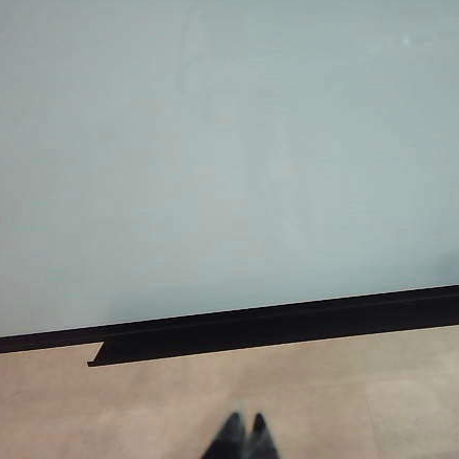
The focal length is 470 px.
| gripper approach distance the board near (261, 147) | 258 millimeters |
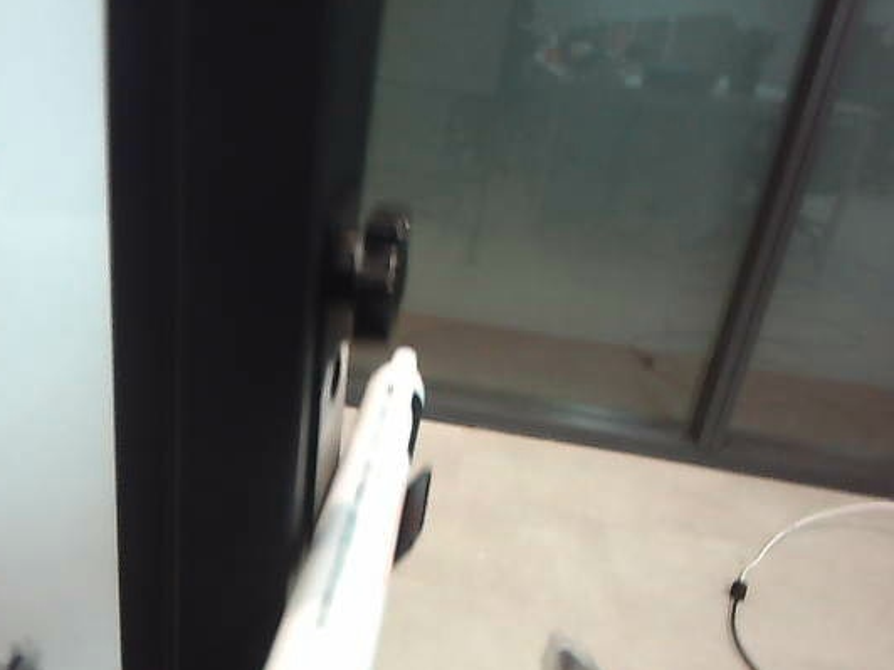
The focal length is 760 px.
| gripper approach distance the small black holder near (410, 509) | 51 millimeters |
